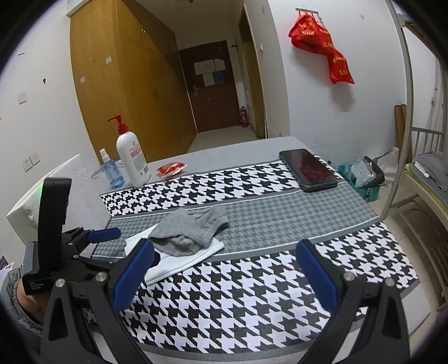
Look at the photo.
- Depth of the spot at 90,231 from the viewer, in metres?
= 0.187
- Camera distance of the black phone @ 308,170, in metres?
= 0.313
- Please tell me the depth of the sock @ 190,229 as seen from the camera. (in metres)
= 0.225
- The spot at 322,189 or the spot at 171,107, farther from camera?
= spot at 171,107
- Is the spot at 135,220 nearer to the point the photo was taken from than the spot at 206,142? Write 1 for yes and 0 for no.
= 1
- So which is further, the spot at 184,111 or the spot at 284,50?
= spot at 184,111
